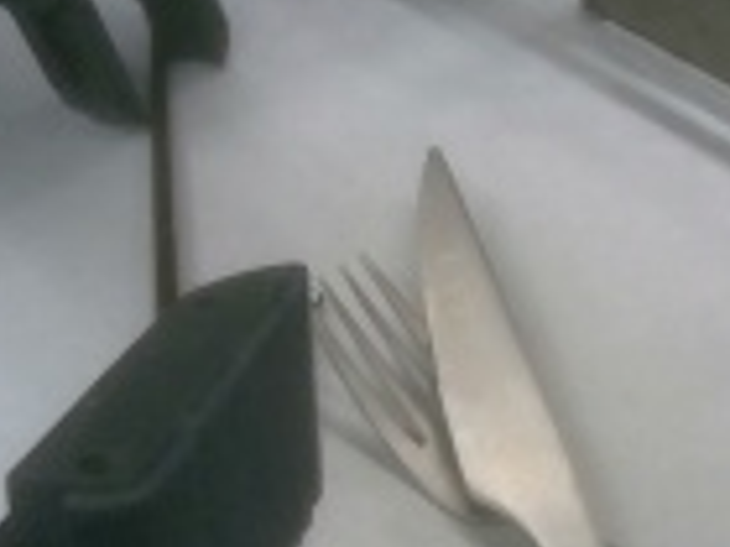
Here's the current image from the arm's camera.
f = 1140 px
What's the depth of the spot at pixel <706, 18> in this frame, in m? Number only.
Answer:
0.291
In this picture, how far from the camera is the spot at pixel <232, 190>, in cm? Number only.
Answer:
30.6
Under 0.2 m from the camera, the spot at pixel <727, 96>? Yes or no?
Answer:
no
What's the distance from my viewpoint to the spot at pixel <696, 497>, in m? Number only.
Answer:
0.213
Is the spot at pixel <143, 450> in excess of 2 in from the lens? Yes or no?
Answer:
yes
